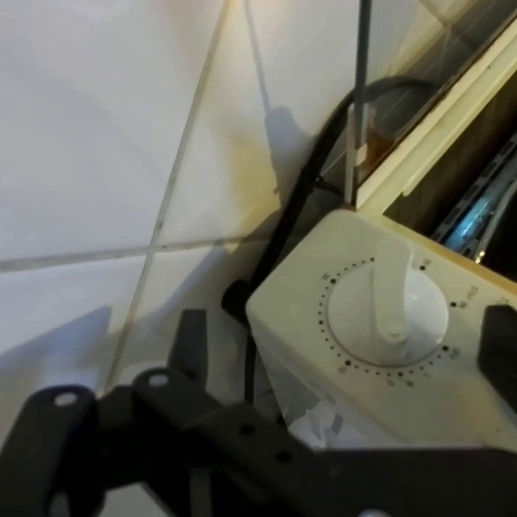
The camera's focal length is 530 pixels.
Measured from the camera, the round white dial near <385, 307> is 176mm away.
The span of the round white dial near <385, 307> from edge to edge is 38mm.
